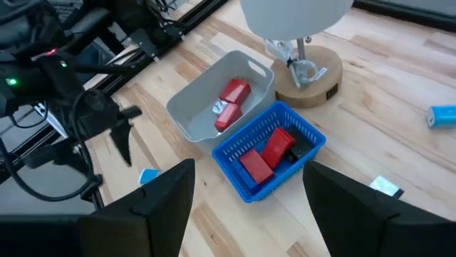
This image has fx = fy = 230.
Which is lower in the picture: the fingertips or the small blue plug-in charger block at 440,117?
The fingertips.
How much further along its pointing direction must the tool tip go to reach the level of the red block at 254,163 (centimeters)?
About 26.1 cm.
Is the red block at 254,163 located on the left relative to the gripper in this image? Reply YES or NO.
NO.
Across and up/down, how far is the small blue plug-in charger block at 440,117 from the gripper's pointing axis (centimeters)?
29.7 cm to the right and 4.5 cm down.
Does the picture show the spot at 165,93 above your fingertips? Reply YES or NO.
YES.
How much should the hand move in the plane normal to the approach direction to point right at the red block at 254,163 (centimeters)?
3.4 cm to the right and 14.2 cm down.
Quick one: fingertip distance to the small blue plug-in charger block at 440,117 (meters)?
About 0.374 m.
